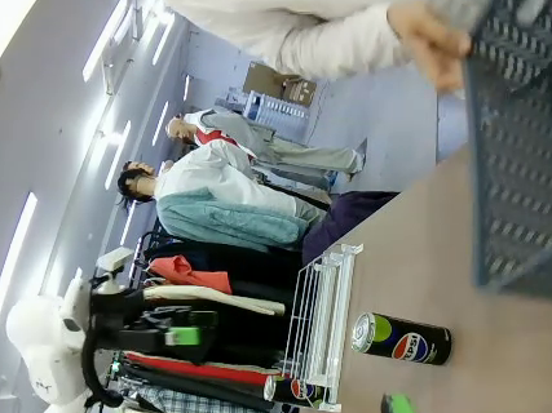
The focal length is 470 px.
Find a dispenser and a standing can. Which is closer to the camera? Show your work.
Dispenser: pixel (321, 309), depth ≈ 116.7 cm
Standing can: pixel (405, 341), depth ≈ 60.0 cm
Depths: 60.0 < 116.7
Answer: standing can
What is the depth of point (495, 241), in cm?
42.7
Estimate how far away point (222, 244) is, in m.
2.294
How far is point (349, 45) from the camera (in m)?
0.640
